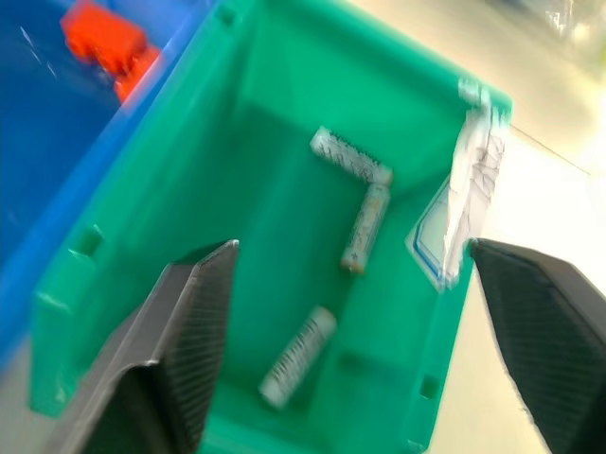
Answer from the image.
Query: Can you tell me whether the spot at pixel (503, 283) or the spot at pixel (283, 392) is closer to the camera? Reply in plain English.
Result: The spot at pixel (503, 283) sits closer.
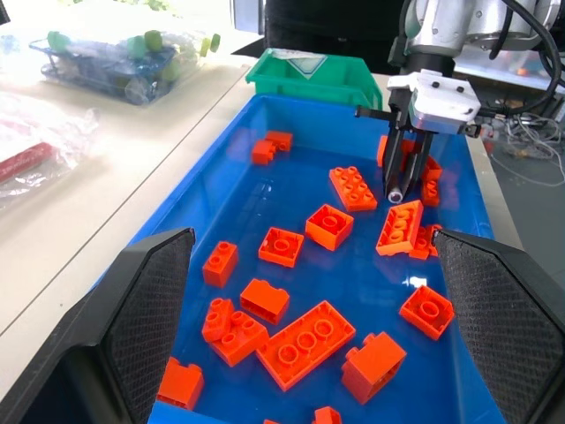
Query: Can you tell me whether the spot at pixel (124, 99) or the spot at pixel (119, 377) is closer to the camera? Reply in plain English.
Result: The spot at pixel (119, 377) sits closer.
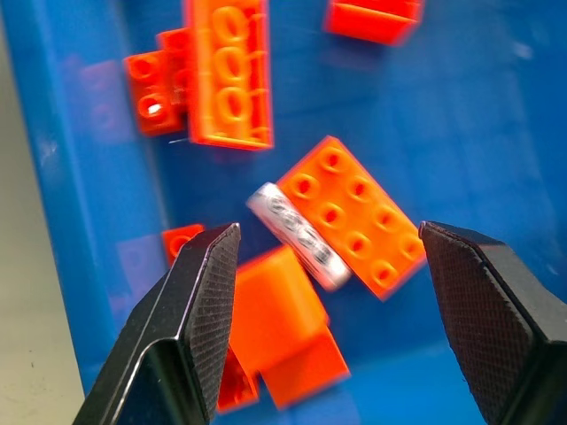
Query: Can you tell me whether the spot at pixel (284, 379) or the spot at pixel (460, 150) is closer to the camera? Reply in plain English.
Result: The spot at pixel (284, 379) sits closer.
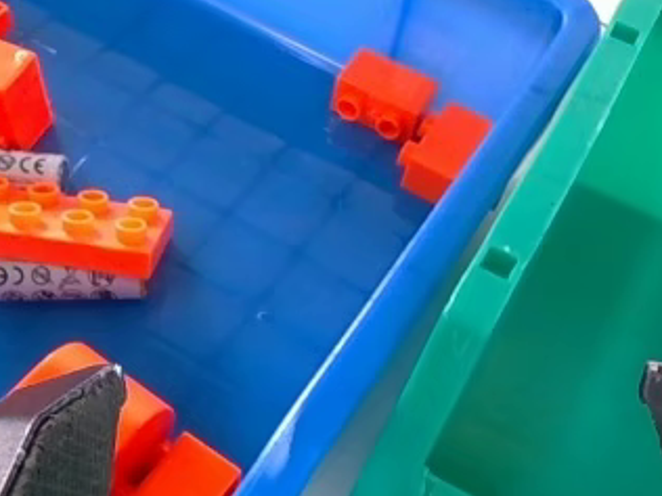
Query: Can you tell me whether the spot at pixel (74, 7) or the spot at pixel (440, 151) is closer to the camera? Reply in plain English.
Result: The spot at pixel (440, 151) sits closer.
